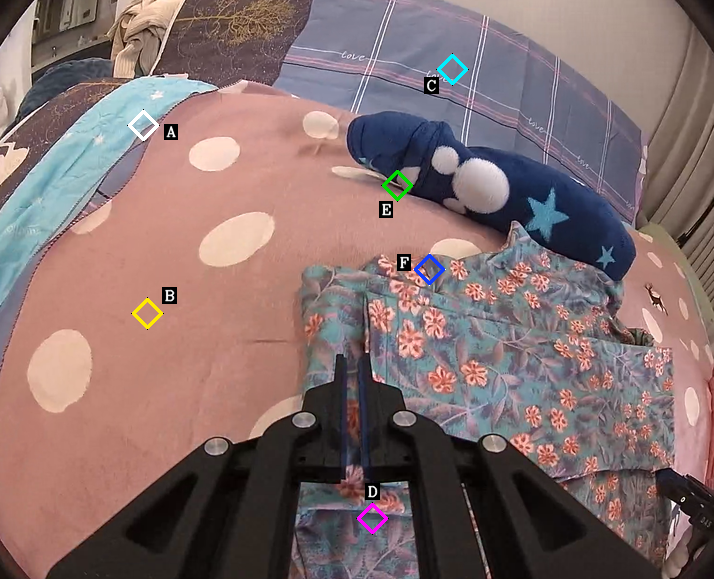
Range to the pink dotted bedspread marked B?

0.167 metres

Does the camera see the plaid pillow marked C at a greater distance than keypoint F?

yes

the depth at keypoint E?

0.324 metres

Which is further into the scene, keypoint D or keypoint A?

keypoint A

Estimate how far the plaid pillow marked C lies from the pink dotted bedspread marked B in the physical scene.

0.914 metres

